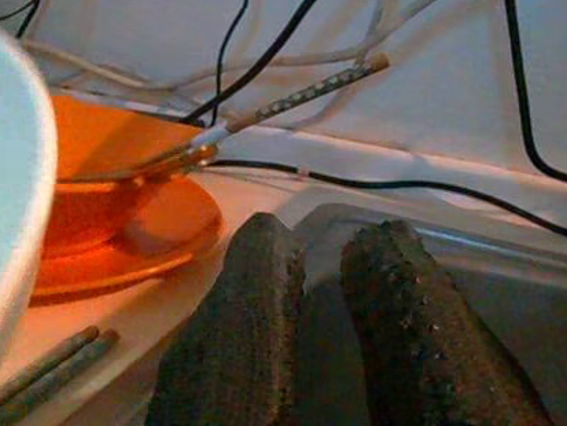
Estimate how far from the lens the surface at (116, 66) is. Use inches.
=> 21.5
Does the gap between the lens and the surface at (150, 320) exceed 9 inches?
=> Yep
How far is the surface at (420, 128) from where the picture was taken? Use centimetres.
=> 45.5
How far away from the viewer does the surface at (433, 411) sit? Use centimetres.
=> 6.3
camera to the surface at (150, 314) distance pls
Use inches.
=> 10.9
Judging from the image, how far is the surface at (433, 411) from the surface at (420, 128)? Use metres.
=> 0.415
